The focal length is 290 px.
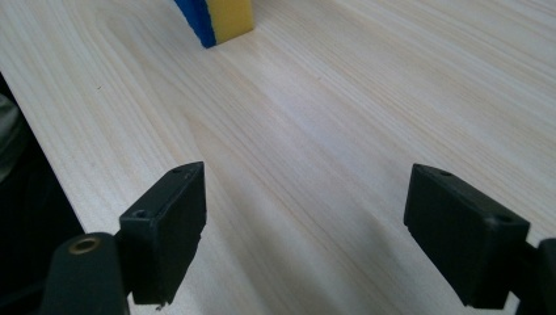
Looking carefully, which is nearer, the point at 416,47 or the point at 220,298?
the point at 220,298

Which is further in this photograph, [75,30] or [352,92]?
[75,30]

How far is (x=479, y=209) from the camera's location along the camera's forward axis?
67 millimetres

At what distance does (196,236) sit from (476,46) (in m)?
0.18

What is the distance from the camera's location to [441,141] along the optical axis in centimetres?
13.6

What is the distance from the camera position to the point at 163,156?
0.460 ft

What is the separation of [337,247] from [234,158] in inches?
2.45

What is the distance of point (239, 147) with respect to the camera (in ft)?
0.46

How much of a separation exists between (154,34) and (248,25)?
0.201ft

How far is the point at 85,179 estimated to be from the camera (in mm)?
137

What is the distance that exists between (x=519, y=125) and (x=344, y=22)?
108mm

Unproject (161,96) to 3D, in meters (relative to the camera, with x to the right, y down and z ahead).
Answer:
(-0.064, -0.034, 0.157)

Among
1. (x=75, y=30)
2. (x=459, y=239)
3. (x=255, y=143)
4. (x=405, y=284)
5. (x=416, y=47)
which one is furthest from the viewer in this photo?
(x=75, y=30)

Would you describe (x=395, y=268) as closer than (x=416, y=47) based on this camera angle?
Yes

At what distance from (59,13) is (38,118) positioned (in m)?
0.09

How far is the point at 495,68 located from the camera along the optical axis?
0.498 ft

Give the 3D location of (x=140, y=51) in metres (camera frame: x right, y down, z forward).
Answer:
(-0.083, -0.064, 0.173)

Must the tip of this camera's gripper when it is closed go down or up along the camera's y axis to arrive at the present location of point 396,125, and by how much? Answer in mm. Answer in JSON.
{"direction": "up", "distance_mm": 22}

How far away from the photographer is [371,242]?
11.7cm

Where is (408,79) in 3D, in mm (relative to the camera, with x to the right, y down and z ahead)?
(70, -42, 152)

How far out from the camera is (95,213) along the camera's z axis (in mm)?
130

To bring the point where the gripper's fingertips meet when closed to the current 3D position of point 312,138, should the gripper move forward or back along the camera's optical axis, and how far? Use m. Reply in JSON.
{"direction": "forward", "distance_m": 0.028}

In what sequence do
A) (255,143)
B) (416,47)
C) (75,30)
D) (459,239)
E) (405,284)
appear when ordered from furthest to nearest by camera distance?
1. (75,30)
2. (416,47)
3. (255,143)
4. (405,284)
5. (459,239)

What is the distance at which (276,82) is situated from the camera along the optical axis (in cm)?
15.7

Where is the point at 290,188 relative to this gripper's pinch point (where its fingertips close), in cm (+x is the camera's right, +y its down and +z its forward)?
(-0.3, 0.8, 1.7)

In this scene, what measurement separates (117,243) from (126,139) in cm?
9.7

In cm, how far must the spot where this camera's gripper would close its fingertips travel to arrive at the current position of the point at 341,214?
2.8
